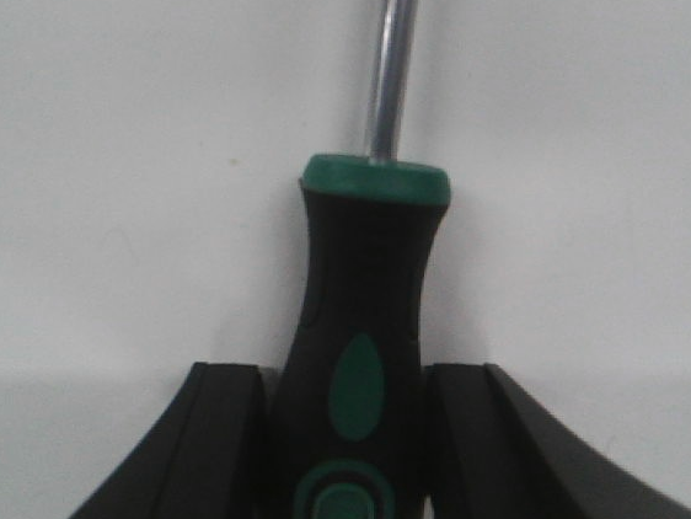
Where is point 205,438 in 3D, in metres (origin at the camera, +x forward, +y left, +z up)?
(0.090, 0.020, -0.026)

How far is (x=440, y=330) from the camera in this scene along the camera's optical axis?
0.131 metres

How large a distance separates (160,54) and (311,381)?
69 millimetres

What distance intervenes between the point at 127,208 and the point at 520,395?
0.281 feet

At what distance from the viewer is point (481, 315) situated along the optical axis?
0.130 meters

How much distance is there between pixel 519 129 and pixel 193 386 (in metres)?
0.078

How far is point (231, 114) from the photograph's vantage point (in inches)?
4.76

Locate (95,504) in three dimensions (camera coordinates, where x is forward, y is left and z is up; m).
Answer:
(0.075, 0.030, -0.030)

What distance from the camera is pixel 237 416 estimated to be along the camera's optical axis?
0.336 ft

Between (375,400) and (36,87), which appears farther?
(36,87)

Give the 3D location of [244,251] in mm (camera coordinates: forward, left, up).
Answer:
(128, 21, 2)

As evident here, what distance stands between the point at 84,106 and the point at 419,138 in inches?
2.64

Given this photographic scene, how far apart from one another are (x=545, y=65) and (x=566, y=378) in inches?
2.59

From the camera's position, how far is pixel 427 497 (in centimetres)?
11.3

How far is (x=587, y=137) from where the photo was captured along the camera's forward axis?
0.120 meters

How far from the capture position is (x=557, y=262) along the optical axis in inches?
4.98

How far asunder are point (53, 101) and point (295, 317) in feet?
0.213

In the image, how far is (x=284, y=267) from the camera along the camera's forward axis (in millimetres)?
129

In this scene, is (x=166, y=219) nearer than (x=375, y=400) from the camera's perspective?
No

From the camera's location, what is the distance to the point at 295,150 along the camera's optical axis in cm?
12.2

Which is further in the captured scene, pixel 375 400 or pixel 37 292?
pixel 37 292
